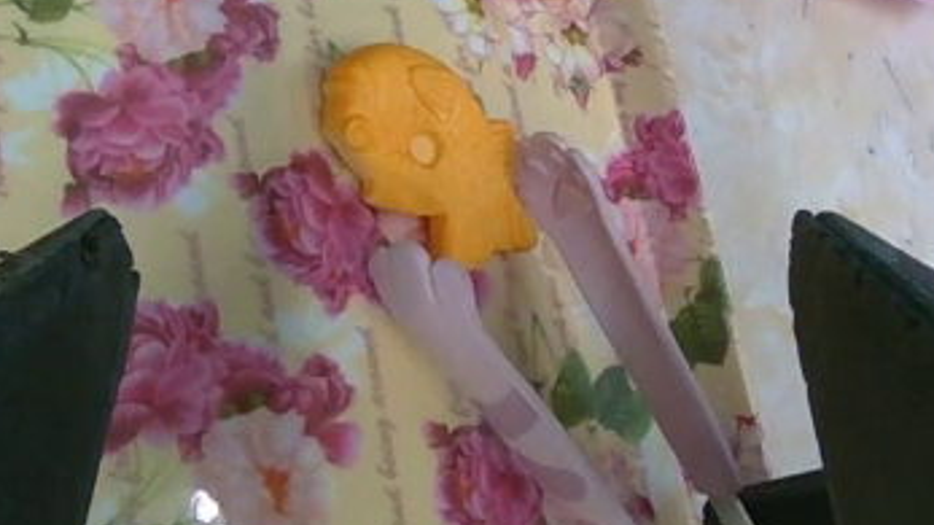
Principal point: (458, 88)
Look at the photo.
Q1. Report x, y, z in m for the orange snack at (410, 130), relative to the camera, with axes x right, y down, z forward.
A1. (-0.011, 0.009, 0.268)

